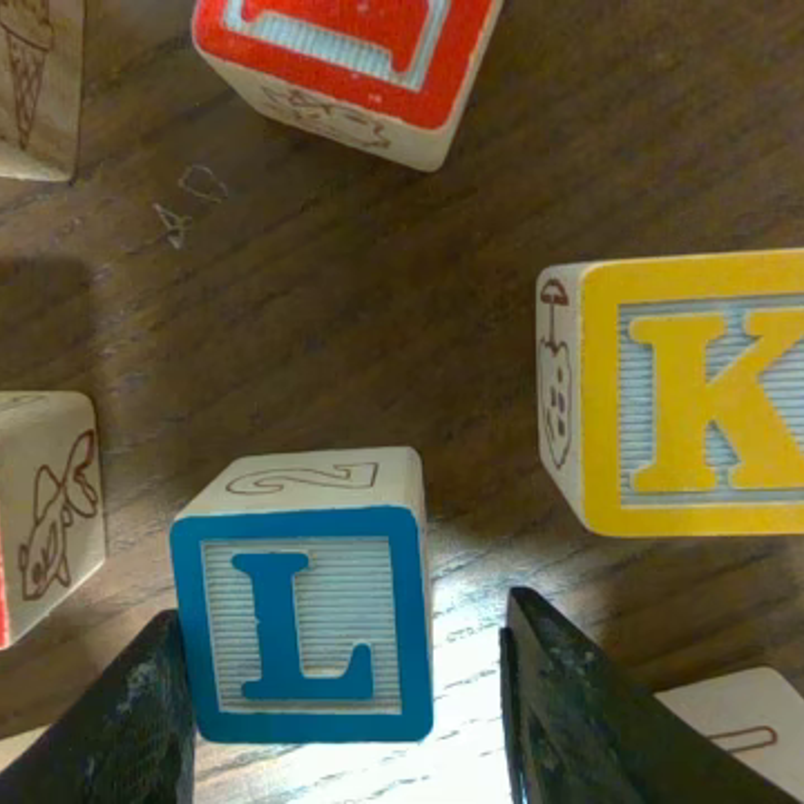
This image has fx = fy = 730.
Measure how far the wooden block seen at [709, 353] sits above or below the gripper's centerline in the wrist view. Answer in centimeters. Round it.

Up by 4 centimetres

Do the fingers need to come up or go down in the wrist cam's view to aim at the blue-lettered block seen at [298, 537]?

Up

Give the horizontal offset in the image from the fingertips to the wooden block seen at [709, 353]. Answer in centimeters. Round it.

Right by 4 centimetres

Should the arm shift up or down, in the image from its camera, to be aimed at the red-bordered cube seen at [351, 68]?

Up

